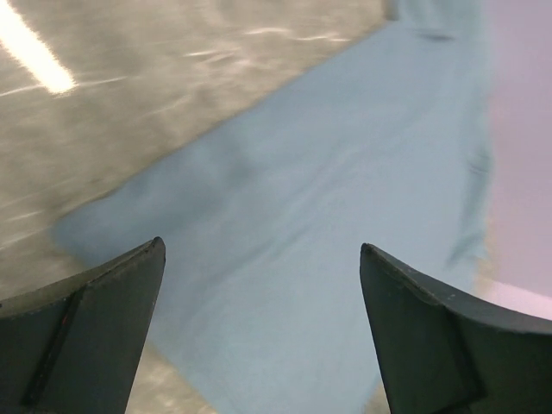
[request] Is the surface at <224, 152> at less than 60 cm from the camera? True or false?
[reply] true
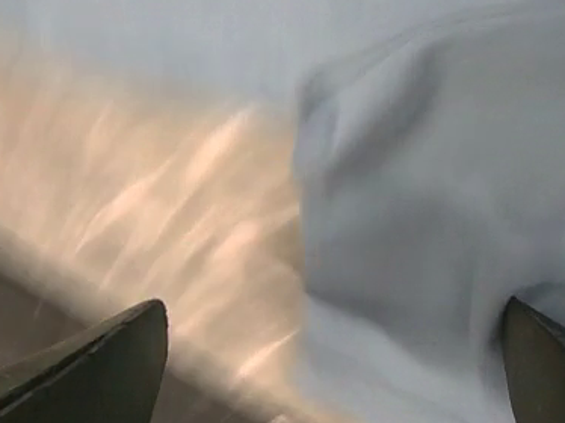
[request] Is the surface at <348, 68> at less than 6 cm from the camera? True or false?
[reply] false
